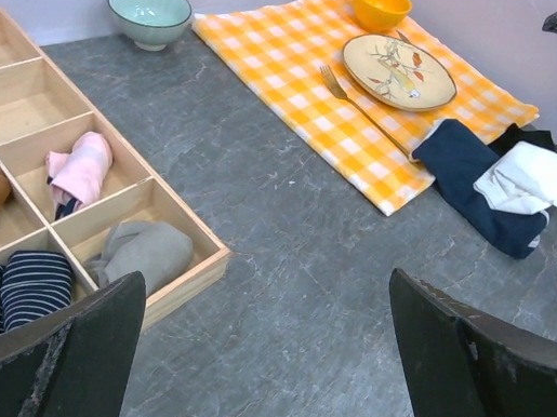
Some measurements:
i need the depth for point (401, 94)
approx. 69.2 cm
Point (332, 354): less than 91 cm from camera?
yes
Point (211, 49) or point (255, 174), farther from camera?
point (211, 49)
